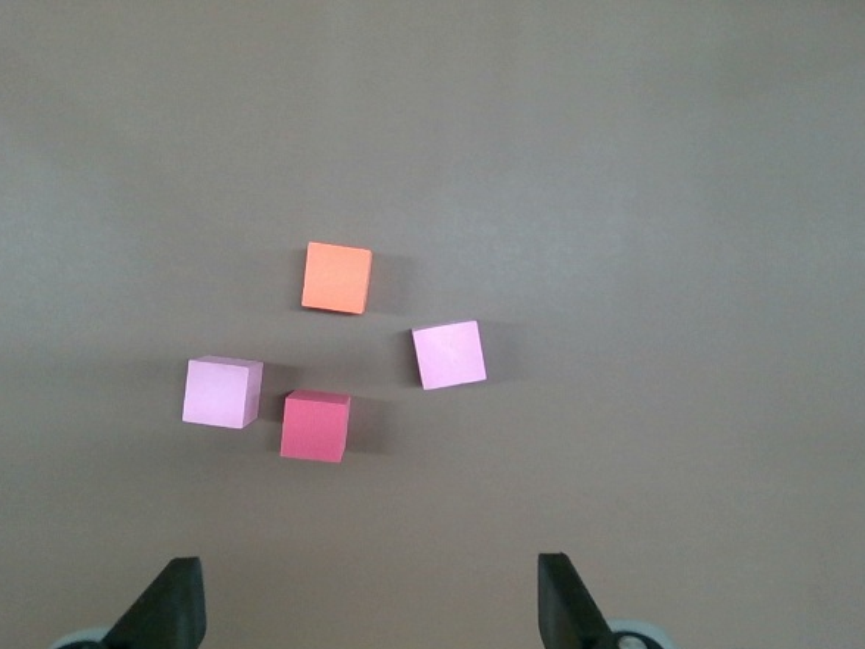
Distance from the claw tips to the orange block located at [336, 268] is estimated at 16.1 inches.
From the hand camera's perspective, the pale pink block located at [450, 356] is offset from the gripper centerline by 0.5 inches up.
Measured along the approach axis, the fingertips are short of the pale pink block located at [450, 356] by 15.4 inches.
The horizontal offset in the image from the tool tip to the pale pink block located at [450, 356] is 2.1 inches right.
